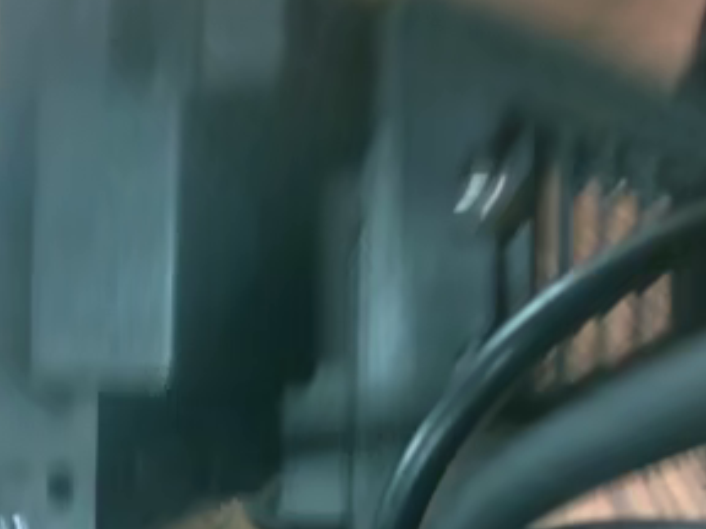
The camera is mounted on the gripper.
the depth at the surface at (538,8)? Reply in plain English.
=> In camera coordinates, the surface at (538,8) has a depth of 77.3 cm.
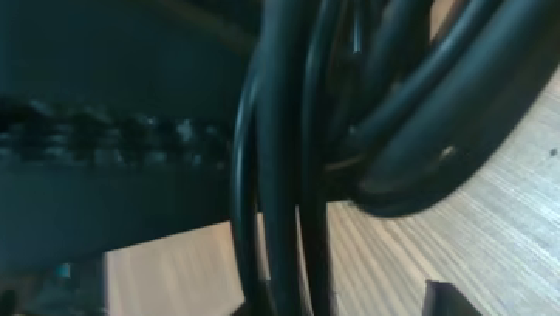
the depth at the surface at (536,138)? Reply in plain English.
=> In camera coordinates, the surface at (536,138) has a depth of 29.7 cm.
